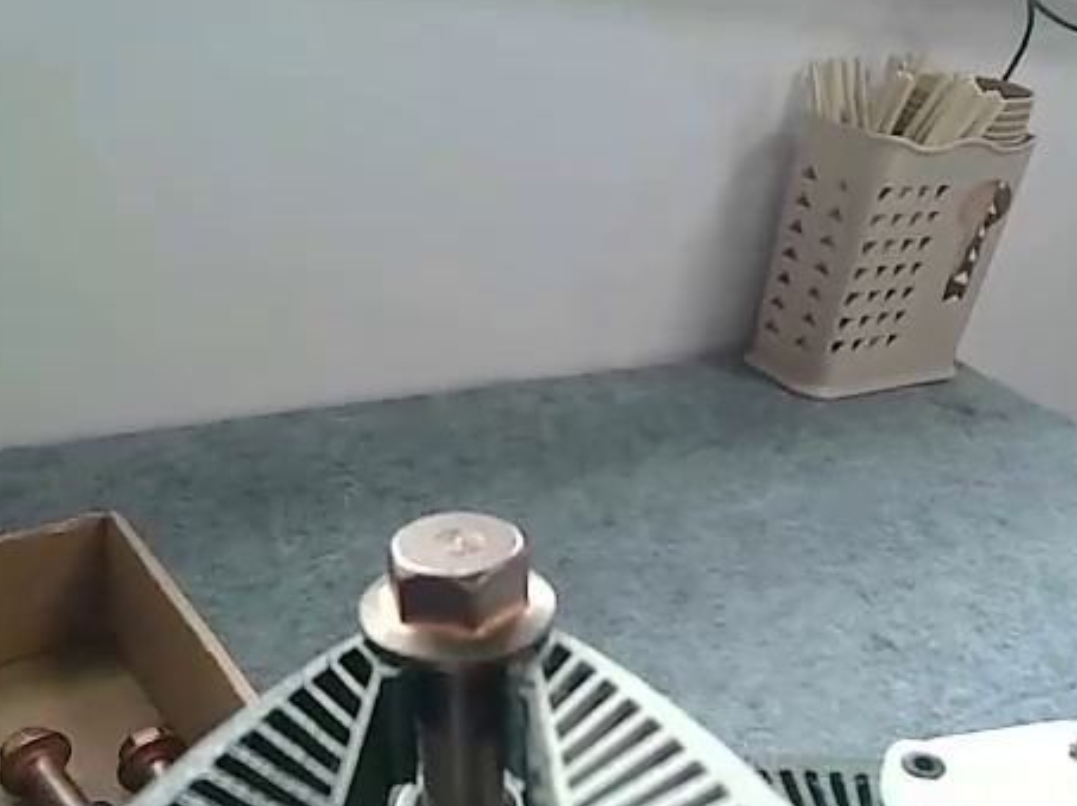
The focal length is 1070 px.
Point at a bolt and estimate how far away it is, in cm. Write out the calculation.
Position in the image: (150, 747)
Edges: (118, 782), (170, 730)
Size in the image = sqrt((170 - 118)^2 + (782 - 730)^2) = 74 px
Actual size ≈ 2.2 cm
Depth = focal length * actual size / size in the image = 1070 * 2.2 / 74 = 31.8 cm
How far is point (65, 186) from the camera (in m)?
0.430
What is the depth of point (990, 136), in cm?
63.1
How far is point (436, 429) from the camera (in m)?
0.560
